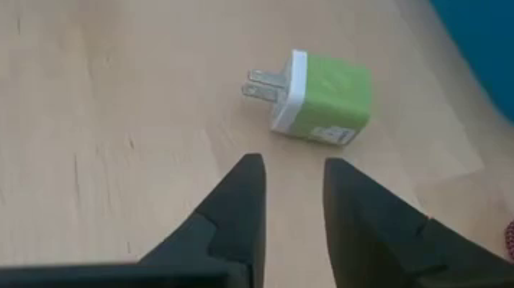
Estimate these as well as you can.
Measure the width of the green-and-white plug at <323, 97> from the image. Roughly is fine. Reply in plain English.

In reality, the green-and-white plug at <323, 97> is 4 cm wide.

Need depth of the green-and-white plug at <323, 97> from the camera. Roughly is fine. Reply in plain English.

Looking through the camera, the green-and-white plug at <323, 97> is about 20 cm away.

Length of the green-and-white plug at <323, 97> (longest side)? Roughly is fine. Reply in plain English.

At full length, the green-and-white plug at <323, 97> measures close to 6 cm.

